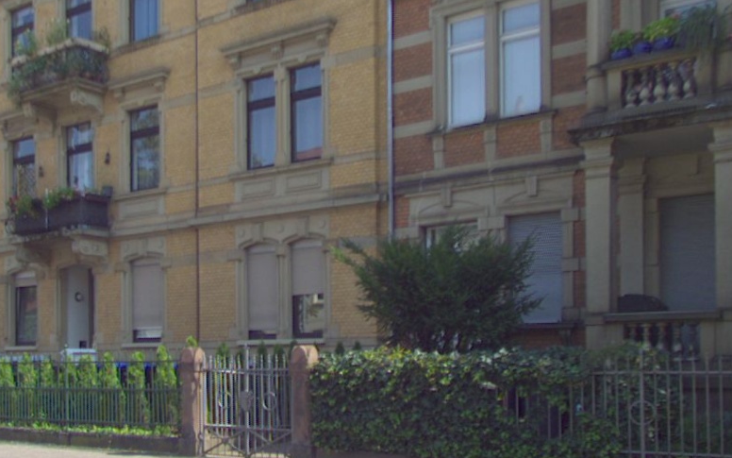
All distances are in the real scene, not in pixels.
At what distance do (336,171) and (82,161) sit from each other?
8612 millimetres

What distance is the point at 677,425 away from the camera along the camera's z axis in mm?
10681

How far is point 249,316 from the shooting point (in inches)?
813

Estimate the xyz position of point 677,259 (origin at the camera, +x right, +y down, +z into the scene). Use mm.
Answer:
(4919, 542, 16508)

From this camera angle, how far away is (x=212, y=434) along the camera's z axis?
520 inches

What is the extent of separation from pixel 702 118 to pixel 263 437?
7405 mm

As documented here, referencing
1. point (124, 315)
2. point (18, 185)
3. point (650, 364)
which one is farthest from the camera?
point (18, 185)

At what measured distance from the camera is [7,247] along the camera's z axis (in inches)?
990

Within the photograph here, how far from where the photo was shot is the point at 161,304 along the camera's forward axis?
22.3 m

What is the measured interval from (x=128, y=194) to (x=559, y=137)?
34.9 feet

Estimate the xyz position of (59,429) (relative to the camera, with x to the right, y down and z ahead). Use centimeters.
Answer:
(-517, 327, 1519)

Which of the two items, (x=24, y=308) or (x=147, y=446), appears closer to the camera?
(x=147, y=446)

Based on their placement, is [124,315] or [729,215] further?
[124,315]

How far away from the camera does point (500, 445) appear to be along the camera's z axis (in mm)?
11128

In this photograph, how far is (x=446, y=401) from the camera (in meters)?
11.5

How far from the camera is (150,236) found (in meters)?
22.3

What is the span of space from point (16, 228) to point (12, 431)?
10628 mm

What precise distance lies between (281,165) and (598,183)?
658cm

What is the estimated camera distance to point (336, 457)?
12109 millimetres

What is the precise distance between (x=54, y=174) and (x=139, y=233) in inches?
147

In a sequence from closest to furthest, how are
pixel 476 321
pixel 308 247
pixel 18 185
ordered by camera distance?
1. pixel 476 321
2. pixel 308 247
3. pixel 18 185

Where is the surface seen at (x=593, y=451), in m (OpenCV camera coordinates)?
(2.43, 2.35, 10.61)

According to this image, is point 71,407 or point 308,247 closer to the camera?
point 71,407
